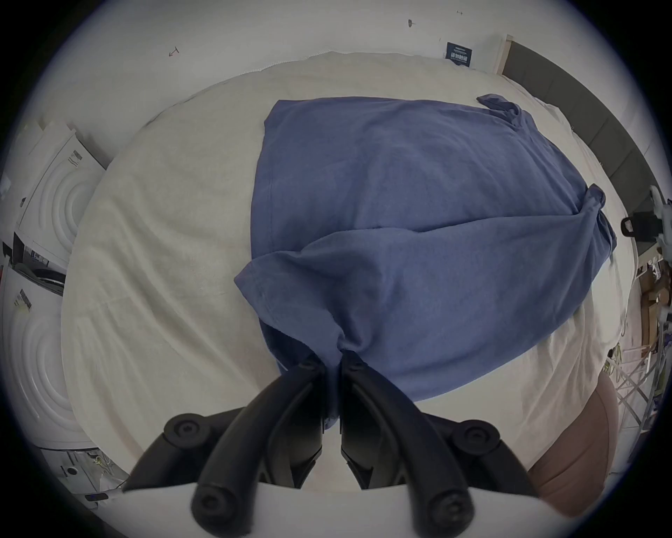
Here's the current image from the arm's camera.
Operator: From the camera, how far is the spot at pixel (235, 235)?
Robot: 16.3 cm
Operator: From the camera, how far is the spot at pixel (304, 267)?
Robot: 13.6 cm
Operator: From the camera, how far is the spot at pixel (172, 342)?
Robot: 13.3 cm
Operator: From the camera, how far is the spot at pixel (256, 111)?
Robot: 24.9 cm
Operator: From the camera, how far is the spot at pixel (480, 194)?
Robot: 15.9 cm
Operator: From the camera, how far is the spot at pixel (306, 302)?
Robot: 12.5 cm
